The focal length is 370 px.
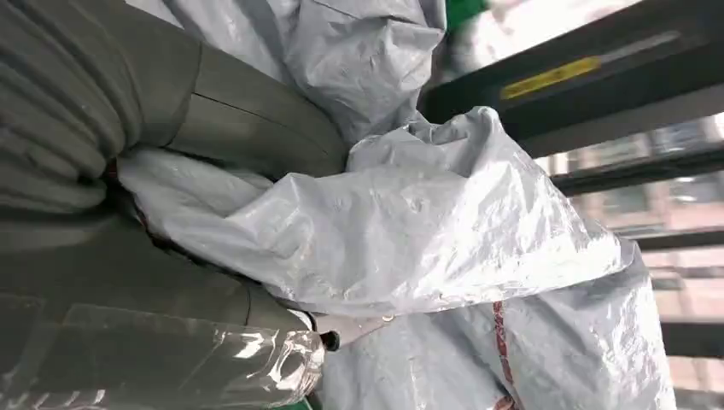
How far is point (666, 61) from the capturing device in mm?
337

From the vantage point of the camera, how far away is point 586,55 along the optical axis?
0.397 meters

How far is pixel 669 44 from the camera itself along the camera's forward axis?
0.343 metres

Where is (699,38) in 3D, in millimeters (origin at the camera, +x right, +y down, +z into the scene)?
(301, -151, 328)

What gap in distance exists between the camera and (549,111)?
39.1 centimetres

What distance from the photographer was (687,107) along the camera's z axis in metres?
0.319

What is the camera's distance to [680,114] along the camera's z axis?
326 millimetres

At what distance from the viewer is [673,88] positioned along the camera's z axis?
1.050 feet

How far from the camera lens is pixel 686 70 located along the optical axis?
321mm

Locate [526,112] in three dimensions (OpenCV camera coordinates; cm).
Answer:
(18.1, -10.7, 41.0)

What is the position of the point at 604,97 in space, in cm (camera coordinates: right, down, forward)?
(23.7, -10.8, 35.8)

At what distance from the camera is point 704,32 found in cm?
32.9
